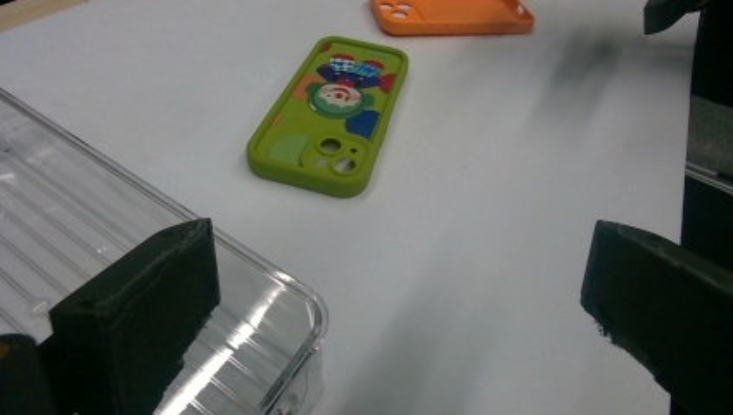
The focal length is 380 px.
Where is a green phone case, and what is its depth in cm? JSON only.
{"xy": [334, 118], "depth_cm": 24.5}
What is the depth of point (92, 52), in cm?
29.0
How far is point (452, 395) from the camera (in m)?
0.16
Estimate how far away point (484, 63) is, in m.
0.32
